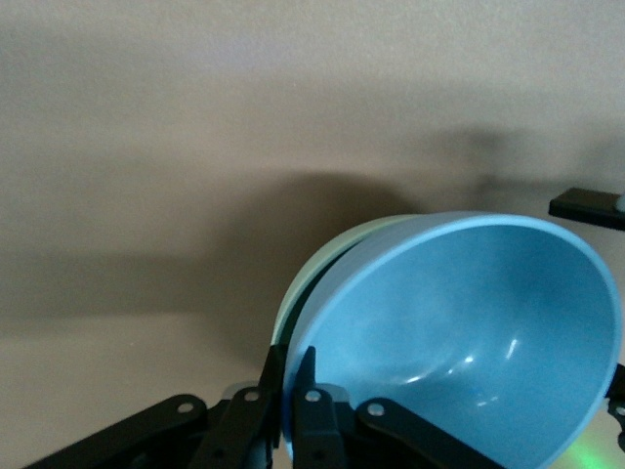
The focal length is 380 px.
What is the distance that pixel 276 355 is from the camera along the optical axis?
15.0 cm

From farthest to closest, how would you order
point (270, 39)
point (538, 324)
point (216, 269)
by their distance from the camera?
point (216, 269) → point (538, 324) → point (270, 39)

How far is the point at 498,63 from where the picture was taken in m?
0.175

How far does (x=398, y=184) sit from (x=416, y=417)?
120mm

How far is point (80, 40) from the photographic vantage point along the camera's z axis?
0.143m

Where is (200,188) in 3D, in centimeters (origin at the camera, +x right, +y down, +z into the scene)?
(-5.4, -2.4, 17.9)

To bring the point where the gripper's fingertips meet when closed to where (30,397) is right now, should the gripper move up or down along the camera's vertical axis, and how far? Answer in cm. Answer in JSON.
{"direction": "down", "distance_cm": 3.0}

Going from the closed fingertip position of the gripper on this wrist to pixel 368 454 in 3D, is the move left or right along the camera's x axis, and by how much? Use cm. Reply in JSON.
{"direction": "right", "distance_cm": 2.6}

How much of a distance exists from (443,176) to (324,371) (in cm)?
11.7

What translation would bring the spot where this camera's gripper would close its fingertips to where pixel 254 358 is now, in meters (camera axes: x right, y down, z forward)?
(-0.028, 0.012, 0.072)

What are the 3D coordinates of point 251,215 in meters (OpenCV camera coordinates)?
(-0.032, -0.012, 0.190)

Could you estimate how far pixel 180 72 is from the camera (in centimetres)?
15.4

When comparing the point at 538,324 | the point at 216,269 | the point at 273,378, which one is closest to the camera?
the point at 273,378

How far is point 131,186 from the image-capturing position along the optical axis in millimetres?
173

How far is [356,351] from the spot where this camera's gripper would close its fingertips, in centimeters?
4.4

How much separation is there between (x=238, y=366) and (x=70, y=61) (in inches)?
7.16

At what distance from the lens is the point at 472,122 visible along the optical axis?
0.615 ft

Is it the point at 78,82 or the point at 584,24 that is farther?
the point at 584,24

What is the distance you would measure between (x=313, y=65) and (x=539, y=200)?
0.150m

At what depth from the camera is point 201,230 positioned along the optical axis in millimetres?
189

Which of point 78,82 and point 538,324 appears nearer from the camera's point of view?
point 78,82

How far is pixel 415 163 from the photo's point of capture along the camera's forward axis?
7.58 inches

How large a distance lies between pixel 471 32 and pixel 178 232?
6.48 inches

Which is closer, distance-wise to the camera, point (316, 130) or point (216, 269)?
point (316, 130)

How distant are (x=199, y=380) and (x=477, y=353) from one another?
0.165 meters

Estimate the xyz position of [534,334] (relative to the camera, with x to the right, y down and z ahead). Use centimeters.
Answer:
(10.4, 4.5, 17.8)

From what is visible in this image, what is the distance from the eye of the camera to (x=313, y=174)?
0.186m
